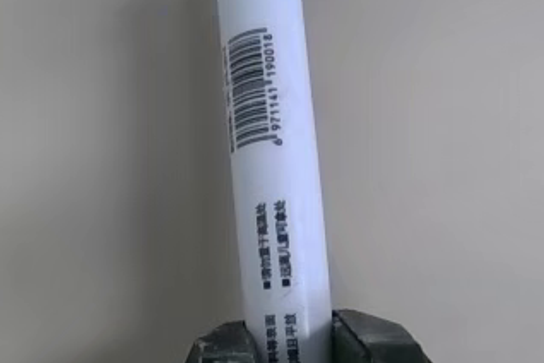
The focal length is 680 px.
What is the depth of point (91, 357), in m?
0.126
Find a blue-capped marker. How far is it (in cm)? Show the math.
Location: (269, 107)
Edges: (242, 273), (327, 265)
Span in the image = sqrt((327 - 242)**2 + (273 - 265)**2) = 85 px
Actual span ~ 1.2 cm
Distance = focal length * actual span / span in the image = 680 * 1.2 / 85 = 9.6 cm
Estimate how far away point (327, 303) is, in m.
0.095
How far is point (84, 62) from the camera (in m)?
0.138
